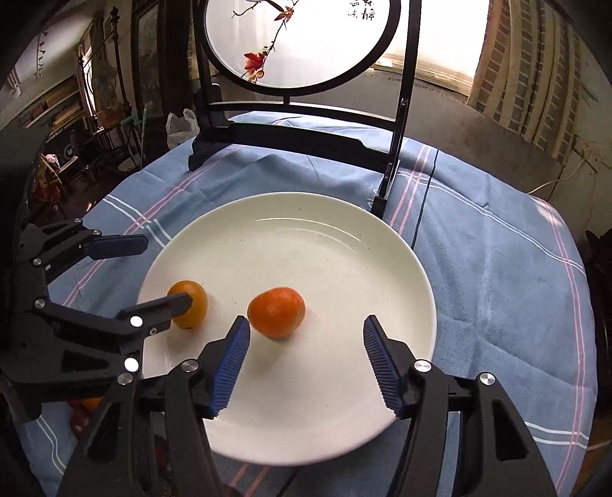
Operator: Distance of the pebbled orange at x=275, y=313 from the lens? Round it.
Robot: Roughly 6 in from the viewpoint.
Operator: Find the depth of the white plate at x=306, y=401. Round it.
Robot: The depth is 6 in.
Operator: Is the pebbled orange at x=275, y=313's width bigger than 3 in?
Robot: no
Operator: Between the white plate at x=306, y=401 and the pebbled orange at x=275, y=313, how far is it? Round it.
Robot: Looks like 3 in.
